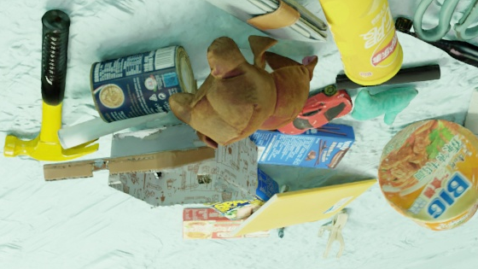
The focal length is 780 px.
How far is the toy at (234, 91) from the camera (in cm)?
90.7
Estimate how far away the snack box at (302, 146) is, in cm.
111.9
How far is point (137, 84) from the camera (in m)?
0.90
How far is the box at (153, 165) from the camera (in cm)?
100.0
